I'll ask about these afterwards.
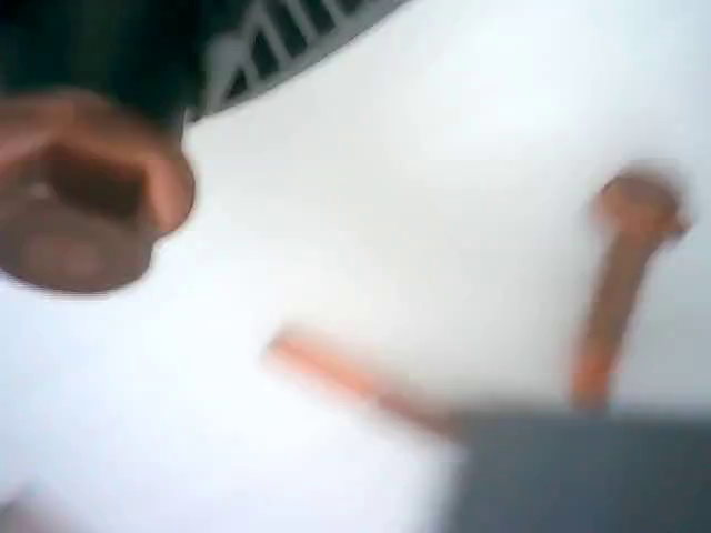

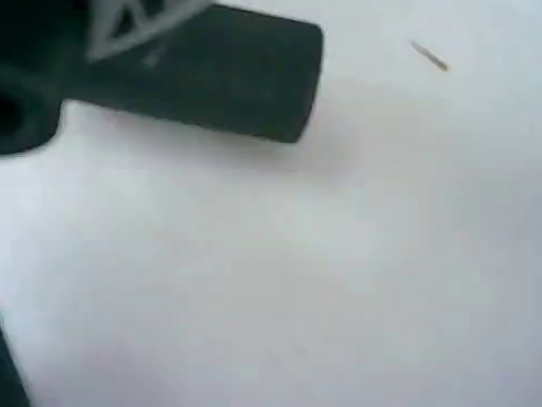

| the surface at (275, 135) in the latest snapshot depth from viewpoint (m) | 0.07 |
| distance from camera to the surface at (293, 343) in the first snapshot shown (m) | 0.18 |
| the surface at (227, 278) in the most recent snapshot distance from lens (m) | 0.06 |
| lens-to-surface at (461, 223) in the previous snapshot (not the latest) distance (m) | 0.16 |
